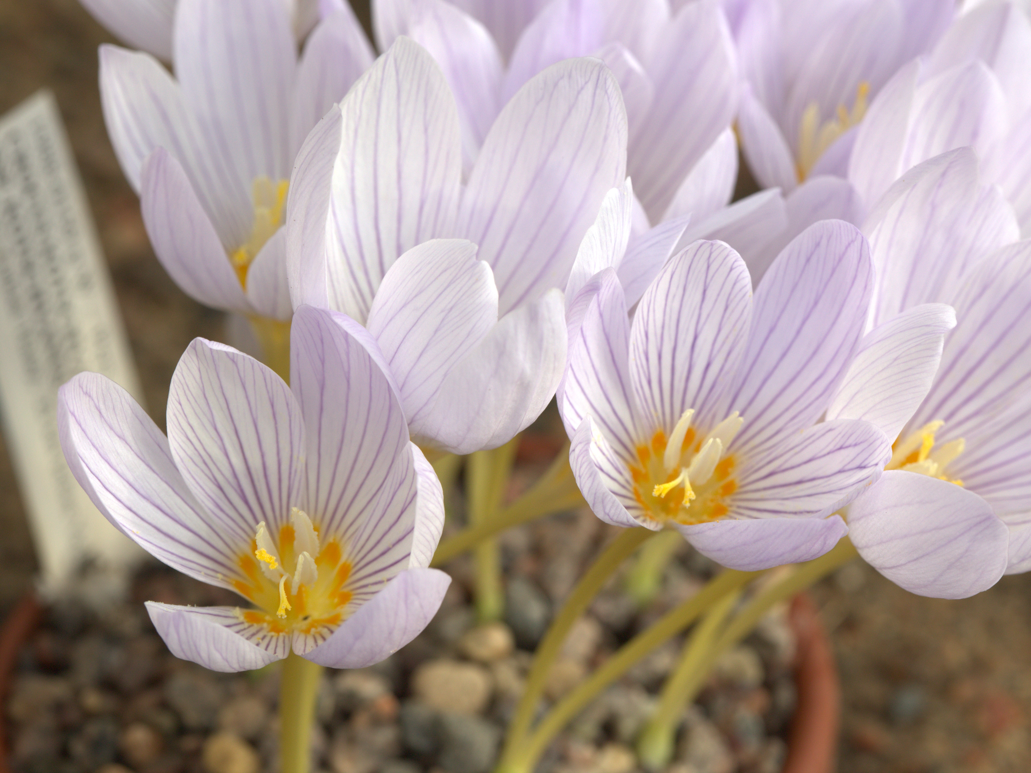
the flower petal located at (390,172) distance from lens	0.19 m
